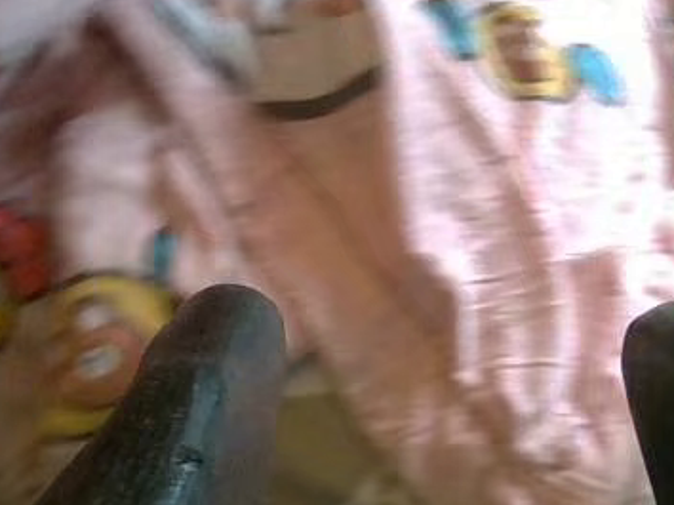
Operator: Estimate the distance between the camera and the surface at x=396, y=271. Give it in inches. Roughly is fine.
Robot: 16in
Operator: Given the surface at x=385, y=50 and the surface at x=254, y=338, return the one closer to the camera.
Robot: the surface at x=254, y=338
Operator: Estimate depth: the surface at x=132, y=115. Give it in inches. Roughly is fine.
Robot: 17in
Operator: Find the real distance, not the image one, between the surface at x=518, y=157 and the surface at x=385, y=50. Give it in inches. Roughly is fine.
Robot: 4in
